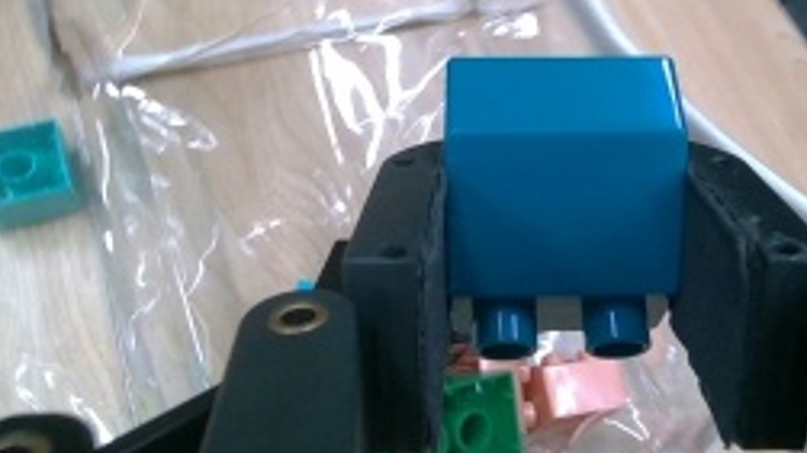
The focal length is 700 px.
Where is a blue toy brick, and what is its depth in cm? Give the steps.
Pixel: (17, 159)
Edges: (12, 129), (31, 224)
Size in pixels = √((31 − 12)² + (224 − 129)²) = 97 px
Physical size ≈ 3.6 cm
Distance from the camera = focal length × physical size ÷ size in pixels = 700 × 3.6 ÷ 97 = 26.0 cm
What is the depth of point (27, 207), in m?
0.255
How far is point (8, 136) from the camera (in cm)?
26.0
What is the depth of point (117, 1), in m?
0.326
